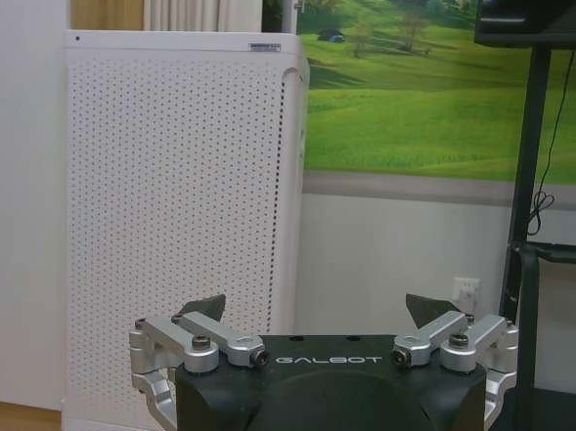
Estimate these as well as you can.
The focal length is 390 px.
please estimate depth for the spot at pixel (111,320)
Roughly is fine. Answer: About 95 cm
What is the Euclidean distance between the spot at pixel (87,347) and the spot at pixel (515,284)? Roughly is fine. Answer: About 123 cm
Estimate the camera's range to the spot at pixel (87,347). Roughly is fine. Answer: About 97 cm
How long would a straight line from the spot at pixel (102,185) to the spot at pixel (542,364) be? Roughly is fine. Answer: About 149 cm
Between the spot at pixel (560,16) and the spot at pixel (515,284), which is at greater depth? Answer: The spot at pixel (515,284)
How far is the spot at pixel (6,295) from where the picture was taken? Roughly is fine. Answer: About 104 cm
What's the camera depth reading for the spot at pixel (102,185)? Roughly is fine. Answer: About 92 cm
Tell me the distance from the viewpoint to the spot at pixel (542,364). Roughly is fine. Answer: About 130 cm
